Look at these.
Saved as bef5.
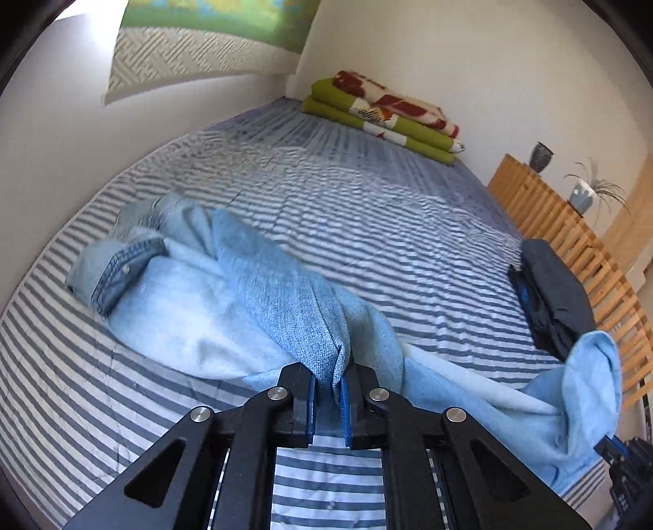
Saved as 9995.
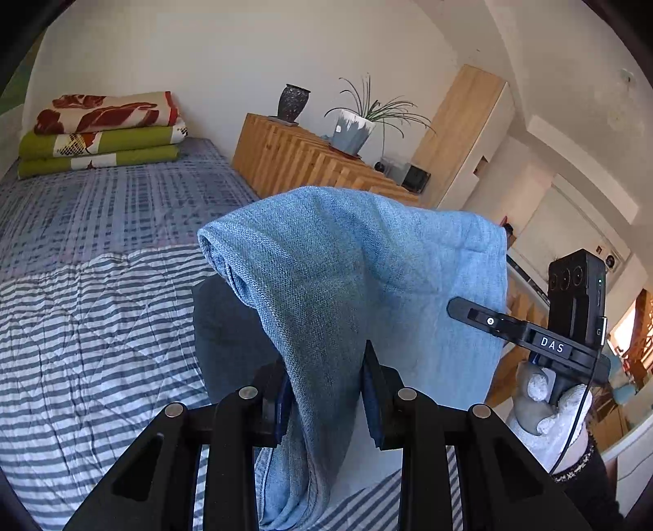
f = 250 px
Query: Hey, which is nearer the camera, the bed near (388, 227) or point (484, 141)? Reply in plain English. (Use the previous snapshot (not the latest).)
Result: Between the bed near (388, 227) and point (484, 141), the one closer to the camera is the bed near (388, 227).
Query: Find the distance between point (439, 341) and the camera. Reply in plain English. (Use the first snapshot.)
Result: The camera sees point (439, 341) at a depth of 0.346 m.
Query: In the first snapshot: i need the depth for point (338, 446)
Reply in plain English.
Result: The camera sees point (338, 446) at a depth of 0.222 m.
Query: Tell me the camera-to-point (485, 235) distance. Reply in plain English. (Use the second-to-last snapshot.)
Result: Measured from the camera, point (485, 235) is 0.688 m away.
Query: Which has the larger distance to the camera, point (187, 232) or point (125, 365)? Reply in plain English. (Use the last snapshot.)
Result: Of the two, point (187, 232) and point (125, 365), the farther is point (187, 232).
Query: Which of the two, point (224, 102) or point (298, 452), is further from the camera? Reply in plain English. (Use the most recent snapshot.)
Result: For point (224, 102) versus point (298, 452), the deeper object is point (224, 102).
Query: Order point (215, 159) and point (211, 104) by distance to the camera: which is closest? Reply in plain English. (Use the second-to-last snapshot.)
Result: Of the two, point (215, 159) and point (211, 104), the one nearest the camera is point (215, 159).
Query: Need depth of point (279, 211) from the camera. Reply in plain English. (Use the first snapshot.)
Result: Point (279, 211) lies at roughly 0.454 m from the camera.
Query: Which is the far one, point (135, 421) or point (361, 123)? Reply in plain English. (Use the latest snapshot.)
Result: Measured from the camera, the farther of point (135, 421) and point (361, 123) is point (361, 123).
